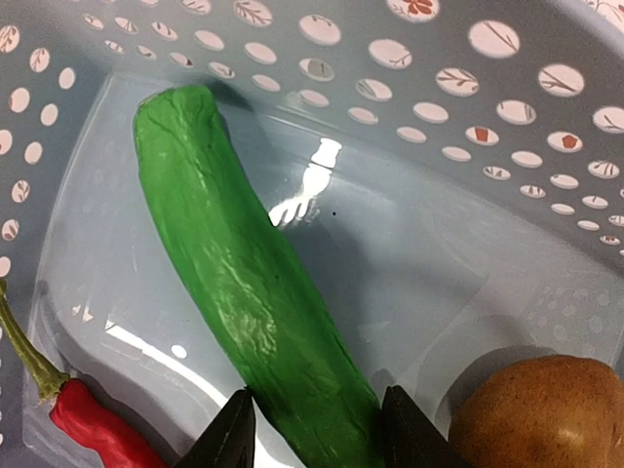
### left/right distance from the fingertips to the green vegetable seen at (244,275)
left 1.8 cm

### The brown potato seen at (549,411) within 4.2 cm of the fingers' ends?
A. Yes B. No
B.

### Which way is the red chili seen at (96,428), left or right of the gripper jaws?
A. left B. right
A.

